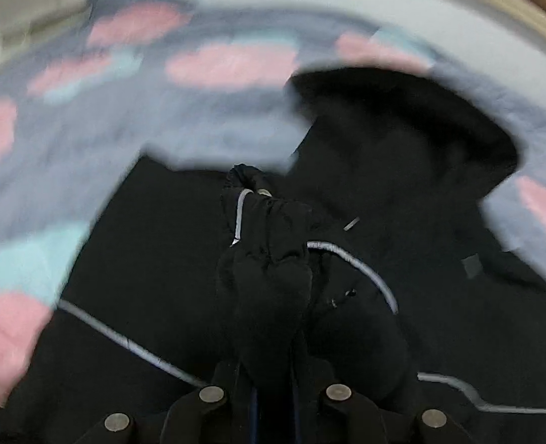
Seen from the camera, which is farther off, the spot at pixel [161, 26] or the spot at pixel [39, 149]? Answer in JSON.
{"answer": "spot at pixel [161, 26]"}
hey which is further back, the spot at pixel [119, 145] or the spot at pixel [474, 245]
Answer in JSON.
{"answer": "spot at pixel [119, 145]"}
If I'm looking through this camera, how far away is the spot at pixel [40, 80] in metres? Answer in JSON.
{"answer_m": 0.464}
